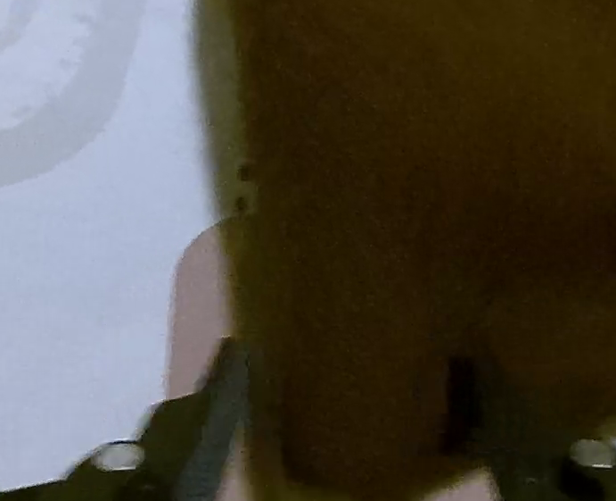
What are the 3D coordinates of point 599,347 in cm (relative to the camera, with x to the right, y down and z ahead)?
(7.9, 2.8, 13.2)

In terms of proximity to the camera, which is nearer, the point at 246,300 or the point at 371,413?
the point at 371,413

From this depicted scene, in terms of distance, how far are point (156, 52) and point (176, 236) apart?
0.07 meters

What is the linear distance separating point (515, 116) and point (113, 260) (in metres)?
0.11

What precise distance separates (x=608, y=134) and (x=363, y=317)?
0.317 feet

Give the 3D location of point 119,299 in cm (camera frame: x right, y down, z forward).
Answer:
(-4.8, 1.3, 13.1)

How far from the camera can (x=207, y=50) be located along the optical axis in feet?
0.58

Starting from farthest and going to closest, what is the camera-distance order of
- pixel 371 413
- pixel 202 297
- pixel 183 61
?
1. pixel 183 61
2. pixel 202 297
3. pixel 371 413

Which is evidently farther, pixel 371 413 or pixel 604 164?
pixel 604 164

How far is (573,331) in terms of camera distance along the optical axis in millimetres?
132

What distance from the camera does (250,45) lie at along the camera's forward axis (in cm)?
14.1

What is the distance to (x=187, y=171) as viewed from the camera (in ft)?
0.51

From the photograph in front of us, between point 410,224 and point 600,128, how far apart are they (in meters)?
0.07

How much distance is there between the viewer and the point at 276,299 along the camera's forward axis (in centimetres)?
12.5

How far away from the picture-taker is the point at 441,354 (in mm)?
119

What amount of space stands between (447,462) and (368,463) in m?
0.03

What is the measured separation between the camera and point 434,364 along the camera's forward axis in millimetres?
118

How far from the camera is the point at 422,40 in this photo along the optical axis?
137 mm

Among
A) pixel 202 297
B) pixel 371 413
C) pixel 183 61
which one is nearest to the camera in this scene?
pixel 371 413

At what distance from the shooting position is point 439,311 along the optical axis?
4.77 inches

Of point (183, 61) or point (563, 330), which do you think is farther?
point (183, 61)

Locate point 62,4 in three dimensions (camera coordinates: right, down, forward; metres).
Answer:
(-0.093, -0.089, 0.173)

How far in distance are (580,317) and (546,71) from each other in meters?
0.07
